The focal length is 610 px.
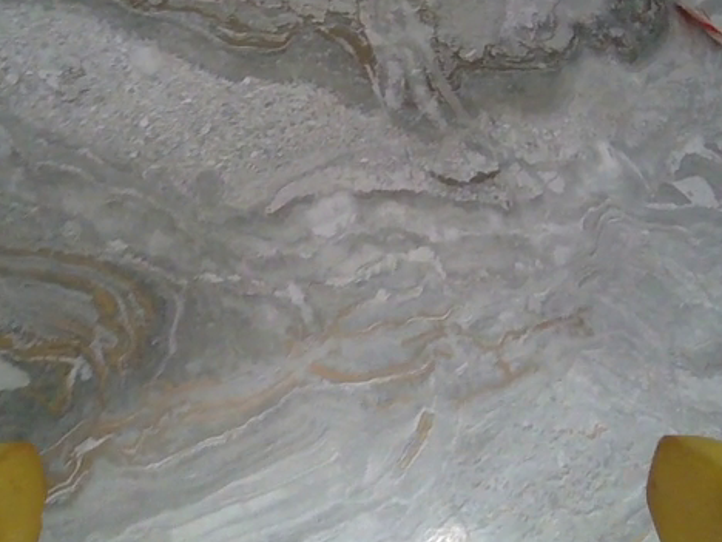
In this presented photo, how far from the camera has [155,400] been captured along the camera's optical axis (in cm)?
19.4

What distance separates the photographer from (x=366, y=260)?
0.243m

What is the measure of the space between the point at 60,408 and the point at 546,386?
0.191 metres

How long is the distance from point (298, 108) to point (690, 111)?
26.0cm

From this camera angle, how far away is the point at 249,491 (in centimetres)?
20.0

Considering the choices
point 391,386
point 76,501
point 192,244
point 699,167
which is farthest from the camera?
point 699,167

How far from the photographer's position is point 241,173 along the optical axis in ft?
0.750

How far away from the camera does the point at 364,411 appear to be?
8.86 inches

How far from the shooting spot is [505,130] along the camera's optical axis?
11.70 inches

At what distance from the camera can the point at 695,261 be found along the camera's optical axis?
0.333 metres

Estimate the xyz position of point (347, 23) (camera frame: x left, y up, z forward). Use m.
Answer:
(0.006, 0.113, 0.272)

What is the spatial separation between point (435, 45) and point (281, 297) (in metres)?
0.153

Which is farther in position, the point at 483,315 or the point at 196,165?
the point at 483,315

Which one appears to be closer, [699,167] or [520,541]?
[520,541]

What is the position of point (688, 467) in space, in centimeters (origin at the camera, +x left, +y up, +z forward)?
(-4.5, -2.7, 8.7)

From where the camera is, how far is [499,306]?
0.266 meters

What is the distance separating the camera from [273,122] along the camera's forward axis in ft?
0.790

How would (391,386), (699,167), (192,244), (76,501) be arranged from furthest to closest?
1. (699,167)
2. (391,386)
3. (192,244)
4. (76,501)

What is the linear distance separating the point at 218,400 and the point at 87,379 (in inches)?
1.66

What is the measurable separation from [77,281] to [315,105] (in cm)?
11.9

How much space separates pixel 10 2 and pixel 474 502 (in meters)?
0.251

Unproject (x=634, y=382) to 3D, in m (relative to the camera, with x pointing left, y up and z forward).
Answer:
(-0.128, -0.052, 0.290)
